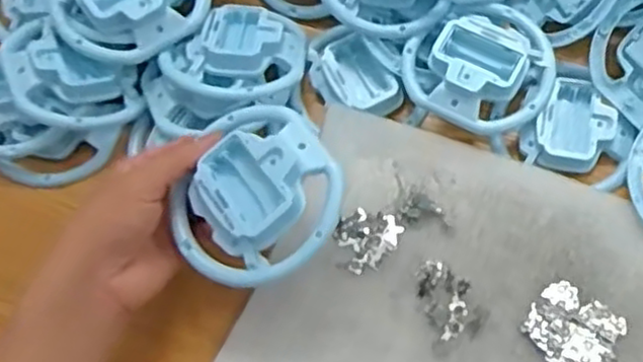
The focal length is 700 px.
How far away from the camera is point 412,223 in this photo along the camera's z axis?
0.456 m

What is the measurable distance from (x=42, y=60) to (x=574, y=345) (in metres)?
0.386

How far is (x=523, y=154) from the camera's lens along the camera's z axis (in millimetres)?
462

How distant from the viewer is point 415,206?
0.457 metres

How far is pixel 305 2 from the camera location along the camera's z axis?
53.8 centimetres

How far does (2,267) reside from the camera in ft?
1.722

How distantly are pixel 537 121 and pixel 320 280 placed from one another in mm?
176

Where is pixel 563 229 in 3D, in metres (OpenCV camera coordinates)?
(0.157, 0.032, 0.437)

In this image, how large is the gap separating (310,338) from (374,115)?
153mm

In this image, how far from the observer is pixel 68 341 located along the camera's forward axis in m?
0.393

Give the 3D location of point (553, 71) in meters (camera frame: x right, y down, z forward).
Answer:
(0.161, -0.075, 0.463)

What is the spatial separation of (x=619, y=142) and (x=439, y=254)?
0.472ft

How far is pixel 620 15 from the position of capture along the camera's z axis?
44.6 cm

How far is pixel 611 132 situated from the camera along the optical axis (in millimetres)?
447

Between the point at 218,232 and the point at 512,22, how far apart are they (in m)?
0.249

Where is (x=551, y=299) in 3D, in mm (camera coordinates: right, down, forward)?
(143, 73, 421)

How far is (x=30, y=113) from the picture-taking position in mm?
496

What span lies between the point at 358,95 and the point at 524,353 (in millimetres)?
203
